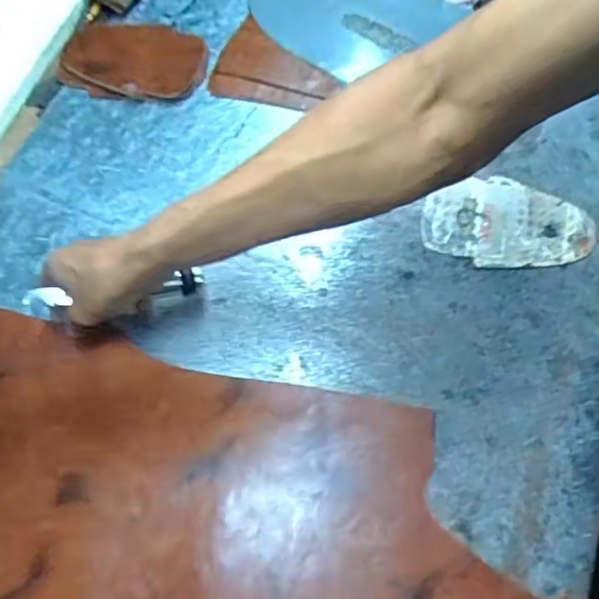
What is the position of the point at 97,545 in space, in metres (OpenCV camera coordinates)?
(-0.154, 0.189, 0.451)

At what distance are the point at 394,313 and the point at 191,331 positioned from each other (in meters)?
0.180

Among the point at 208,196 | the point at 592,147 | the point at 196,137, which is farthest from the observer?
the point at 196,137

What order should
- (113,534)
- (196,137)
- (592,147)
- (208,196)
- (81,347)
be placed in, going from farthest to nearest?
(196,137) → (592,147) → (81,347) → (113,534) → (208,196)

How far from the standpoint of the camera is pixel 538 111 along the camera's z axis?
328 mm

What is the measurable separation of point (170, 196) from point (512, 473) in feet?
1.332

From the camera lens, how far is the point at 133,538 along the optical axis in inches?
17.75

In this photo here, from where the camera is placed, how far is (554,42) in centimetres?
27.7

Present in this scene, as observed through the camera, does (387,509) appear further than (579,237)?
No

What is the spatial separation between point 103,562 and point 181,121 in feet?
1.414

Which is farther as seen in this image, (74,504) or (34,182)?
(34,182)

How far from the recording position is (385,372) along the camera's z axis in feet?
1.615

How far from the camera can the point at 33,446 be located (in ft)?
1.579

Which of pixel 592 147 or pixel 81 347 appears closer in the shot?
pixel 81 347

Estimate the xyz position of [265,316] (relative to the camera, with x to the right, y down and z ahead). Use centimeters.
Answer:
(-3.0, 1.6, 52.6)

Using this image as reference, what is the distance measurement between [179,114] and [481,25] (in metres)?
0.406

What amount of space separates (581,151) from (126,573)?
0.552 meters

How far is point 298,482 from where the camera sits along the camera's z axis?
459 millimetres

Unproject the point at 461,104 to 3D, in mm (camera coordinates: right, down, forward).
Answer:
(91, -108, 327)

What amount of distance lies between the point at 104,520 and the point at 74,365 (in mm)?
127

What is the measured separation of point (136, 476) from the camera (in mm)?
470

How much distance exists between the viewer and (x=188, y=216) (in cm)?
40.7

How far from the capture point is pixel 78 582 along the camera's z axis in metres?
0.441
